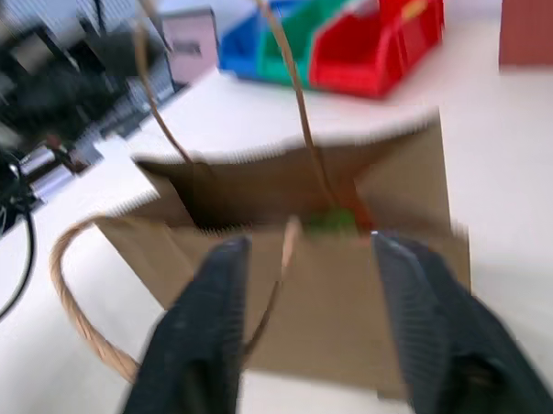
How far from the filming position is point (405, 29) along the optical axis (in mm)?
437

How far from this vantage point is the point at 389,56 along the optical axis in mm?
437

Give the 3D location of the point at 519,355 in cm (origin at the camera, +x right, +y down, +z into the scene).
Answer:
(4.3, 2.7, 6.3)

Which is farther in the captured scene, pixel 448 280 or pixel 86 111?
pixel 86 111

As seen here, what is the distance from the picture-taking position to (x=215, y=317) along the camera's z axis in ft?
0.219

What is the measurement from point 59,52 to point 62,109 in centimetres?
3.1

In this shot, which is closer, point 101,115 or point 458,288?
point 458,288

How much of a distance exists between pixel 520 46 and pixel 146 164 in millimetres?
439

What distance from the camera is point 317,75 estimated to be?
0.505 meters

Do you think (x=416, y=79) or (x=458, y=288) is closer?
(x=458, y=288)

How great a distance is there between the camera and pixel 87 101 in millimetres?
195

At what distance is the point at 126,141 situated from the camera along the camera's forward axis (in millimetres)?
702

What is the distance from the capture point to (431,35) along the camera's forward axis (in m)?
0.487

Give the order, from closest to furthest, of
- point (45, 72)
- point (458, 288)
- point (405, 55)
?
point (458, 288)
point (45, 72)
point (405, 55)

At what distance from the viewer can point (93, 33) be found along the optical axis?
7.84 inches

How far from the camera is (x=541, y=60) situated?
408 millimetres

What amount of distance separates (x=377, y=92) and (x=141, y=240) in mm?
382

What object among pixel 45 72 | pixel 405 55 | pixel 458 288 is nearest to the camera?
pixel 458 288

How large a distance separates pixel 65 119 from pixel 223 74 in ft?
2.045

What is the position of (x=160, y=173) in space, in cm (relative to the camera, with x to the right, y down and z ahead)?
(-7.7, -2.2, 23.6)

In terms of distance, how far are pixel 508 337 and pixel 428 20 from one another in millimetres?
510

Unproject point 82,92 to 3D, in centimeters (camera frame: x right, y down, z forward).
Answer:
(-10.7, -6.3, 19.4)

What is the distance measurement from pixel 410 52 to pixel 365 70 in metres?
0.069
